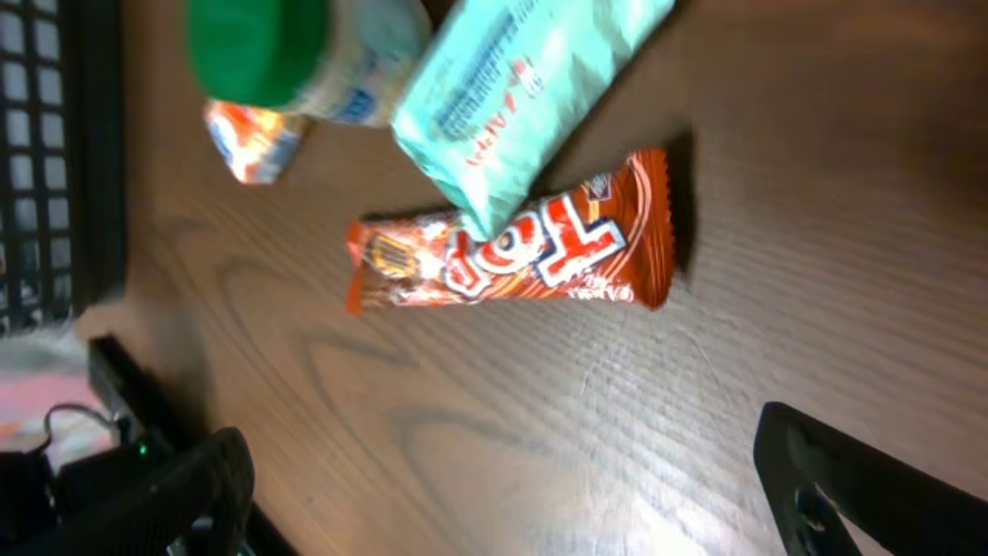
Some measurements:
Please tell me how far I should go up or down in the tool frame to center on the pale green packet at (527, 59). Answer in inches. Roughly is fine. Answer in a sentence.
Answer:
It's 3in up.
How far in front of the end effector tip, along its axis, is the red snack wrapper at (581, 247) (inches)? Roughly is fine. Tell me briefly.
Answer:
The red snack wrapper at (581, 247): 4in.
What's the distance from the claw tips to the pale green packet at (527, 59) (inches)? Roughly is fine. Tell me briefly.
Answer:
roughly 5in
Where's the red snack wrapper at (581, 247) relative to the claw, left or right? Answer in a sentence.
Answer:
That's right.
